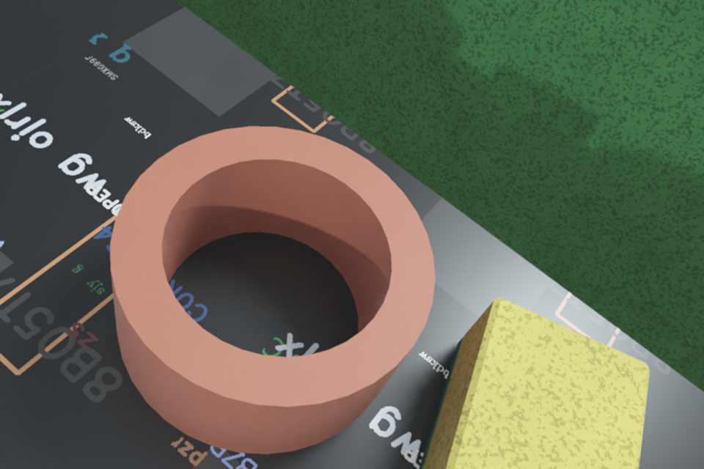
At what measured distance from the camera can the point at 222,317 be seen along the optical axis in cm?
26.6

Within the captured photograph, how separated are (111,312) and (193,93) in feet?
0.380

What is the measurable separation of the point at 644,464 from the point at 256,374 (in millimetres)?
164

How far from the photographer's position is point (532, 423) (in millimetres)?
227

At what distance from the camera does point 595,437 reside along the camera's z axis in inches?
9.03

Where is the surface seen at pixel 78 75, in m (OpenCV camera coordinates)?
(-0.122, -0.071, 0.313)

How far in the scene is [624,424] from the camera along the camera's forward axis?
23.4cm

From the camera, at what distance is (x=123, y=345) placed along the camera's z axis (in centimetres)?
23.3

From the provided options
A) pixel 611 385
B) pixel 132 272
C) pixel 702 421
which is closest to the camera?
pixel 132 272

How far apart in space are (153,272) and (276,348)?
0.216 feet

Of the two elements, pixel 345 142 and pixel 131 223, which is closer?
pixel 131 223

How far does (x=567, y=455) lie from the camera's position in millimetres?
224

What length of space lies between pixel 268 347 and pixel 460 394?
7.4 centimetres

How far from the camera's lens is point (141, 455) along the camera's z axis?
0.761ft

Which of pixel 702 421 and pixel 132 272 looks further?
pixel 702 421

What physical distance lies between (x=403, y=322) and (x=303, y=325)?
0.189ft

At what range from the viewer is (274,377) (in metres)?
0.207

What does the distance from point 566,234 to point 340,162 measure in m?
0.382

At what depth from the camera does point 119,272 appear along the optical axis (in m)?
0.213

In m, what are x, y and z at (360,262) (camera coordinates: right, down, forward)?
(0.003, 0.011, 0.270)

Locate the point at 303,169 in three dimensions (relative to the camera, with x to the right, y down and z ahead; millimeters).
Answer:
(-17, -24, 255)

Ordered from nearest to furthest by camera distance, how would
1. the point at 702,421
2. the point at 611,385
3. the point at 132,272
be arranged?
1. the point at 132,272
2. the point at 611,385
3. the point at 702,421
